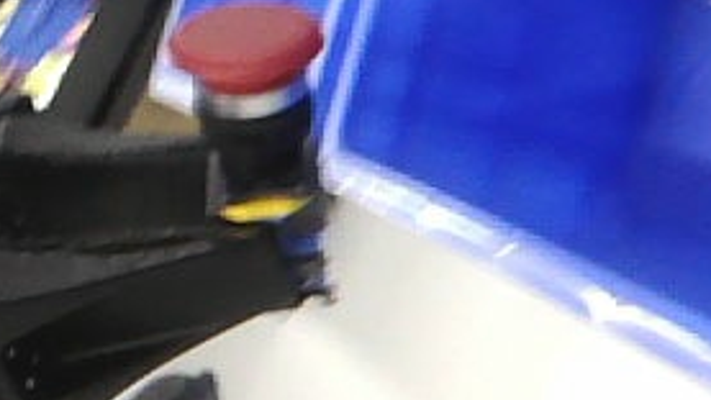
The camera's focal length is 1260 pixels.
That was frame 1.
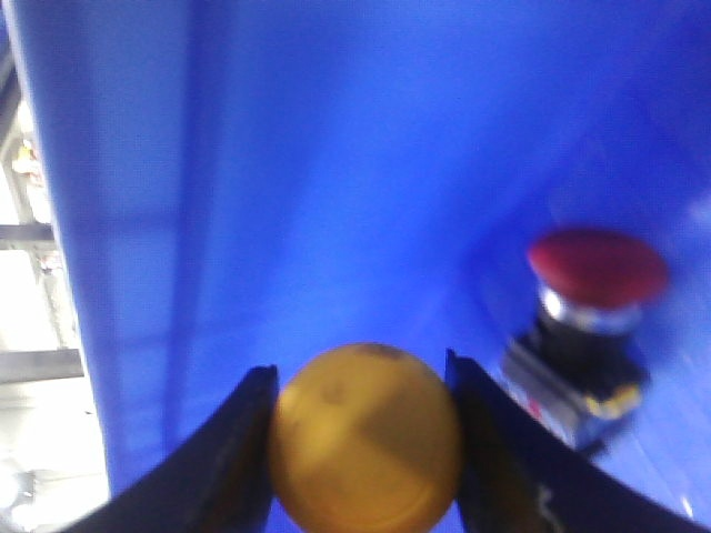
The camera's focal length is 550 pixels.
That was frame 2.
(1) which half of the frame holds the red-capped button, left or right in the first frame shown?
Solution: left
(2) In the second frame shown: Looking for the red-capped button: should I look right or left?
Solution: right
